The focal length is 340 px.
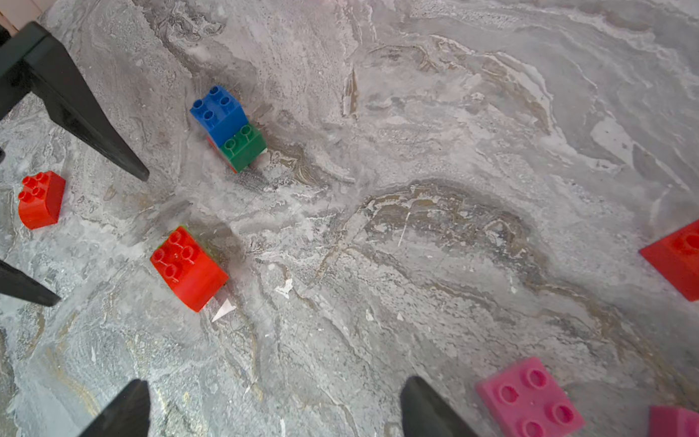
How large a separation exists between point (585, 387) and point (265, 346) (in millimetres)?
186

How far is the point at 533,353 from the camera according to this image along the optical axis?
0.228 m

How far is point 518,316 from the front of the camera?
0.774ft

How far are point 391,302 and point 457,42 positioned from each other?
0.229 meters

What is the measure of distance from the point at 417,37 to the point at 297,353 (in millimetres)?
284

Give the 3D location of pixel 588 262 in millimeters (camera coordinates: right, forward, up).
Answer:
(143, 246, -24)

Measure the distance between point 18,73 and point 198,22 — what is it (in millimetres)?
301

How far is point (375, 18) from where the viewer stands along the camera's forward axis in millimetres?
350

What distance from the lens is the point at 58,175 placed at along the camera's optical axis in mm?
295

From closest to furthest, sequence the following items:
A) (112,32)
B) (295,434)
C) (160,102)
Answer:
(295,434) < (160,102) < (112,32)

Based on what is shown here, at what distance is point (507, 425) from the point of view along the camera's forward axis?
0.644 feet

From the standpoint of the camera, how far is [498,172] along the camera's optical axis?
0.898 ft

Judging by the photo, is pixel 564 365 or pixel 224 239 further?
pixel 224 239

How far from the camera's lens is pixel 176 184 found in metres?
0.293

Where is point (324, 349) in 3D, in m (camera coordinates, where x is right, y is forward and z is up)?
(-0.019, 0.232, -0.082)

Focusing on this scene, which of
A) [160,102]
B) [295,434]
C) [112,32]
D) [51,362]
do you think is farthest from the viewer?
[112,32]

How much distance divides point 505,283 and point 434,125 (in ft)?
0.408

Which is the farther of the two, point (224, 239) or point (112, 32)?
point (112, 32)

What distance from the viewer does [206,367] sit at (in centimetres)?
23.0

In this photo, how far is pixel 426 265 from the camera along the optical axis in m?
0.251

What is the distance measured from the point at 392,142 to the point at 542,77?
4.92 inches

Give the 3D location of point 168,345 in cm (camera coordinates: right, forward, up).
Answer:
(-13.8, 23.7, -9.0)

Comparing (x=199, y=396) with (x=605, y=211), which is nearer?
(x=199, y=396)
